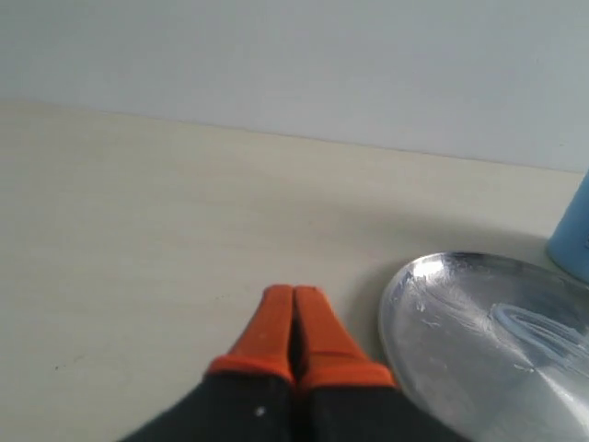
| distance camera to the spot at (442, 339) | 36.3 cm |
| farther object (the spot at (271, 339) | the spot at (281, 98)) | the spot at (281, 98) |
| front-most of the spot at (105, 22), the spot at (217, 412) | the spot at (217, 412) |
| the spot at (548, 31) range from camera | 61.8 cm |
| distance camera to the spot at (519, 189) | 63.3 cm |
| the spot at (519, 189) / the spot at (271, 339) distance | 63.3 cm |
